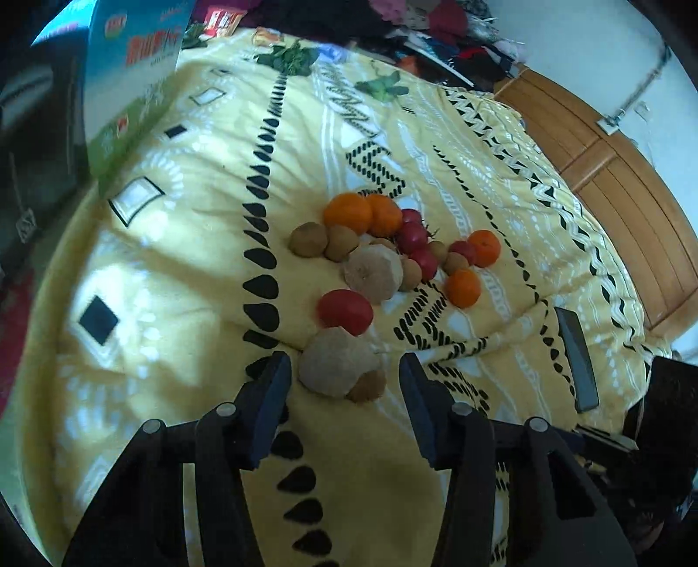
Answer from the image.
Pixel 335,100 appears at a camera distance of 15.2 inches.
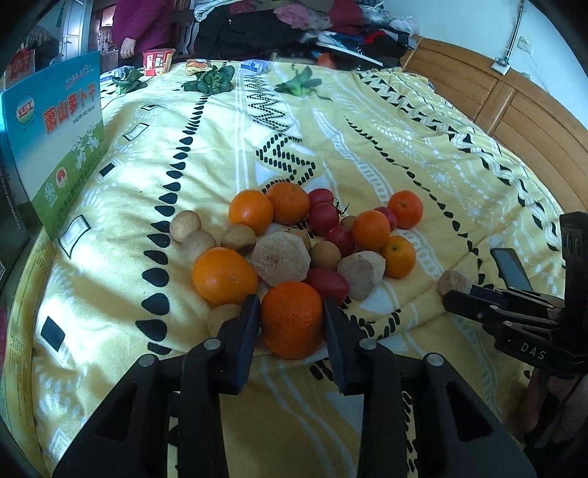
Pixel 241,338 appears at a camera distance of 3.1 inches.
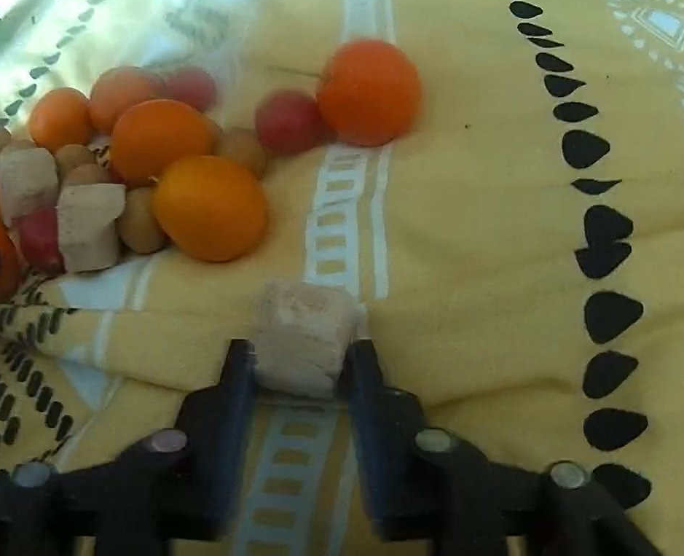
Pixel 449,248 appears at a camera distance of 5.1 inches.
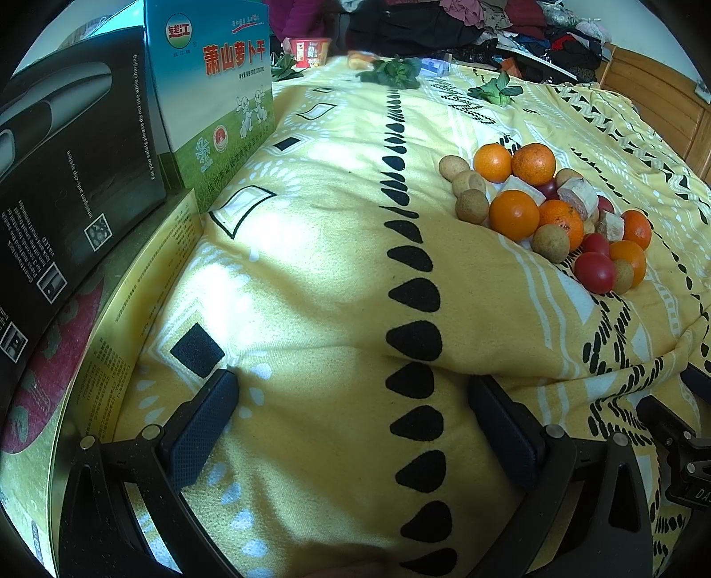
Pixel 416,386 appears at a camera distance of 3.3 inches.
